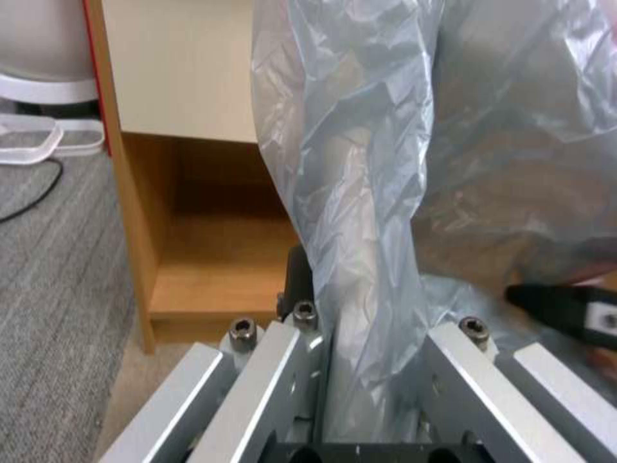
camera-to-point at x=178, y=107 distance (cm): 32.6
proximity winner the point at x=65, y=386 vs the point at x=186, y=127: point at x=186, y=127
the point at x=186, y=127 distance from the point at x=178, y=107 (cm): 1.7
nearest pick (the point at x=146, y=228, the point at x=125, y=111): point at x=125, y=111
